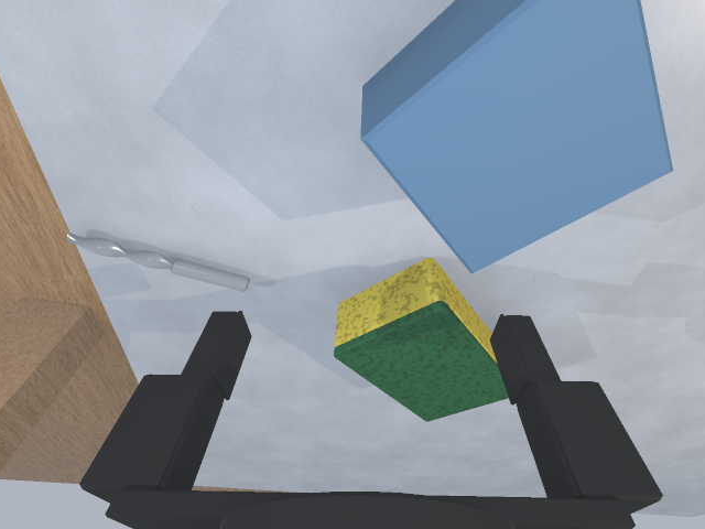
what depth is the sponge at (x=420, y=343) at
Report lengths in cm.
16.8
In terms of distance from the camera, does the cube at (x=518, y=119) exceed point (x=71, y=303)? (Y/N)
N
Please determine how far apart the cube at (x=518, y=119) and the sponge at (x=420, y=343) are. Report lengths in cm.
12.1
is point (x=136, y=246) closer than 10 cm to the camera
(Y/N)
N
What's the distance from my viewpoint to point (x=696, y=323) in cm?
21.1
